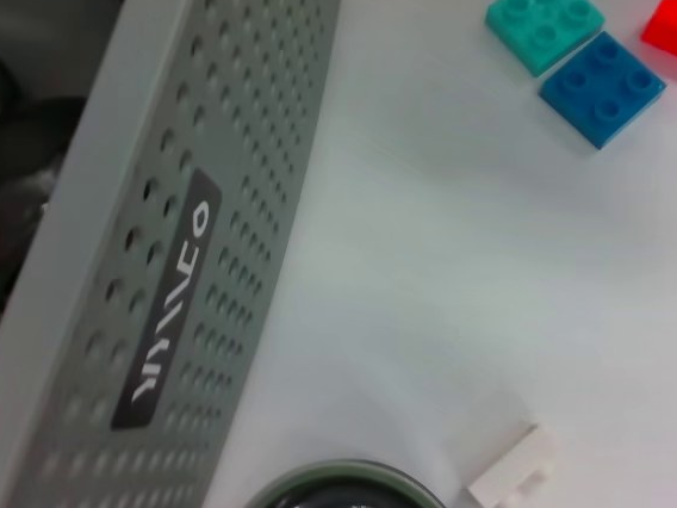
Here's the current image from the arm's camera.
Let me check the distance from the blue block @ <603, 88> to the point at <248, 134>. In metres, please. 0.146
Depth order question: does the grey-green storage bin @ <180, 272> come after the blue block @ <603, 88> going away from the camera? Return a boolean. False
Check whether the distance from the camera to the teal block @ <542, 20> is below 0.12 metres. Return a boolean. False
I need to know if the point at <490, 32> is closer than 0.2 metres to the camera. Return a boolean. False
